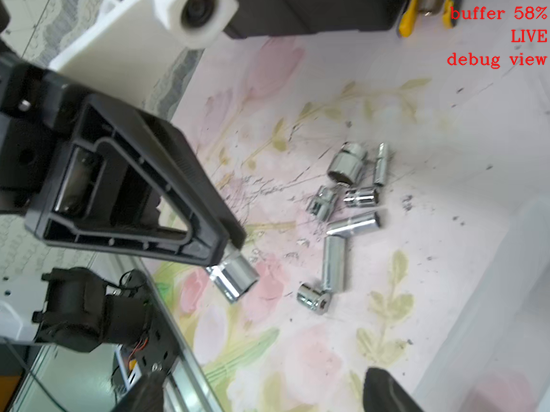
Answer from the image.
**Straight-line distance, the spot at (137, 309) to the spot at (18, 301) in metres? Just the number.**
0.145

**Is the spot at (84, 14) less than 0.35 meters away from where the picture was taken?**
No

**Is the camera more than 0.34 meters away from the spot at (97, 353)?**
Yes

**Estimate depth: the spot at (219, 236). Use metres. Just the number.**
0.127

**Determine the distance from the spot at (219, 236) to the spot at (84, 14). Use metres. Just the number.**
0.611

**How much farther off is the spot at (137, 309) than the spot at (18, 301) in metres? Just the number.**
0.101

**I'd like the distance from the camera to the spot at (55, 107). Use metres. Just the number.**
0.124

